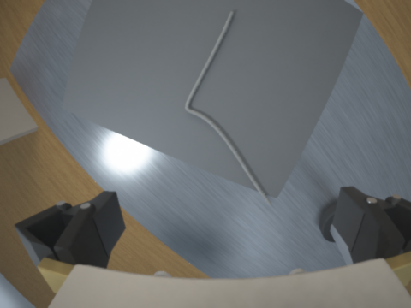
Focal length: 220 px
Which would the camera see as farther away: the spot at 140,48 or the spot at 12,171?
The spot at 12,171.
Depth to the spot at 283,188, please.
0.379 m.
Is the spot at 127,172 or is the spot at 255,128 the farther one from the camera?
The spot at 127,172.
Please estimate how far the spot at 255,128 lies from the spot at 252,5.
0.200 m.
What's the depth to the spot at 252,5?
0.289 m.
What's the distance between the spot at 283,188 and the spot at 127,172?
0.293 m.
